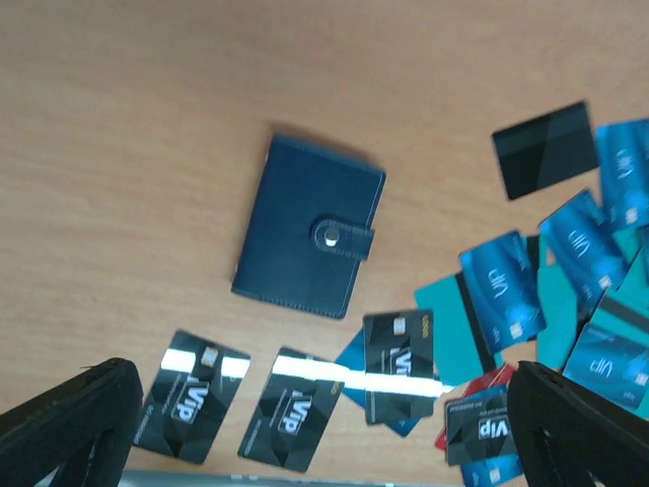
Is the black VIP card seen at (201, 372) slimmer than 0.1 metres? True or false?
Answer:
true
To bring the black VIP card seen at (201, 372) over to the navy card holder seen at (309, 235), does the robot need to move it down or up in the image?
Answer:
up
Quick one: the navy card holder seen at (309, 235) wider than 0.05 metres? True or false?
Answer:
true
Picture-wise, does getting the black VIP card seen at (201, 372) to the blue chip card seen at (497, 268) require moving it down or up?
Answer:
up
